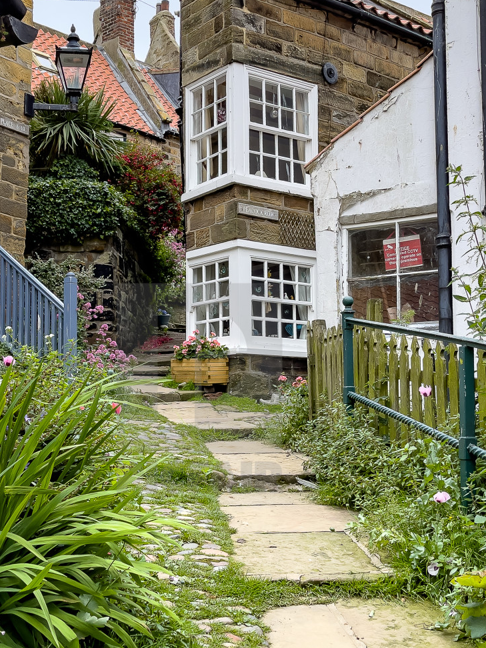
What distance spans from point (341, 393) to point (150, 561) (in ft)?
8.83

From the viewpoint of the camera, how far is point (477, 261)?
6837mm

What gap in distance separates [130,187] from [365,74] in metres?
4.79

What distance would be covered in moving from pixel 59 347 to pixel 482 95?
4778mm

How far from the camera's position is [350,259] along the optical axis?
351 inches

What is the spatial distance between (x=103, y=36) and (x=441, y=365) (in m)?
20.1

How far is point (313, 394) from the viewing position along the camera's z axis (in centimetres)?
636

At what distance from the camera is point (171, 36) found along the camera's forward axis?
24.7 metres

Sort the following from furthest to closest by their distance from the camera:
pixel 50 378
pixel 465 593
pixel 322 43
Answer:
1. pixel 322 43
2. pixel 50 378
3. pixel 465 593

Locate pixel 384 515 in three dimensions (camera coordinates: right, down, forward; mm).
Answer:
(753, 1026, 3878)

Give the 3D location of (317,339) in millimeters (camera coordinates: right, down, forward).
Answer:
(643, 135, 6390)

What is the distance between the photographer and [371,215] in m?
8.41

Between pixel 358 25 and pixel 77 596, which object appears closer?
pixel 77 596

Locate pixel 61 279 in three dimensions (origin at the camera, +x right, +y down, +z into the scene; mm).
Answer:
(-2940, -724, 11568)

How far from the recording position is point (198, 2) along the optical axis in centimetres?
1132

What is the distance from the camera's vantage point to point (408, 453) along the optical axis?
4259mm

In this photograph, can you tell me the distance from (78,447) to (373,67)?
1111cm

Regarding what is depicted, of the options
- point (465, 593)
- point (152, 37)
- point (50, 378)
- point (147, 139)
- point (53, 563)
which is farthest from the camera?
point (152, 37)

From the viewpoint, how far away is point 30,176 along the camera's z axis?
1240 cm

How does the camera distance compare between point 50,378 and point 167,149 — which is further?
point 167,149

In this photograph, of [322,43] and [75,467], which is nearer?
[75,467]

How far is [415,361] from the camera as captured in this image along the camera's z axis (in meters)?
4.60

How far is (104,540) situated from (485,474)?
69.7 inches
